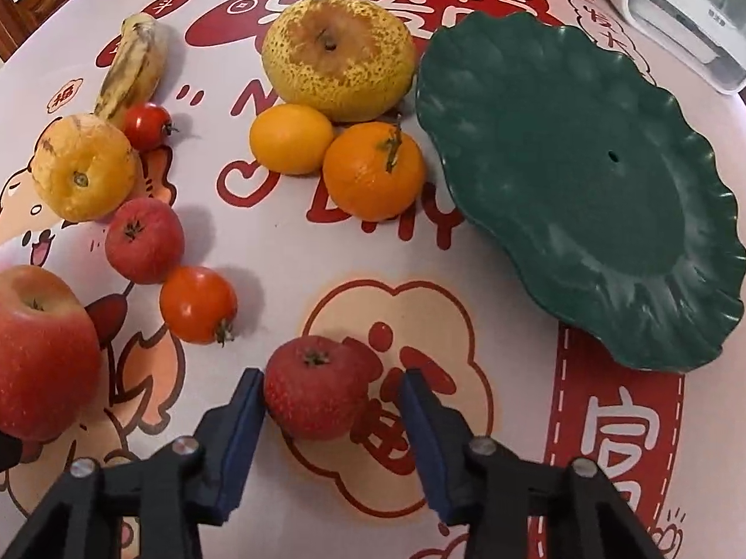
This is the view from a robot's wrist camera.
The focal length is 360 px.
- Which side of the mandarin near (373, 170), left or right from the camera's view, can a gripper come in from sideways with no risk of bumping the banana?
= right
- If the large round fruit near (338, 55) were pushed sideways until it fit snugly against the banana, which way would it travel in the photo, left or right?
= left
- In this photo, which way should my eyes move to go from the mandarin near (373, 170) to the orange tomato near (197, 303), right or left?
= left
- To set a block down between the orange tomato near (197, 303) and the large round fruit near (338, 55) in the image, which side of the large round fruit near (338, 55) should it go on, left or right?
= left
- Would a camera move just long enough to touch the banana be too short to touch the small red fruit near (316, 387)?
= no
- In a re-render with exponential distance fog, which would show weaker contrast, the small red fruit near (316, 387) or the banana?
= the banana
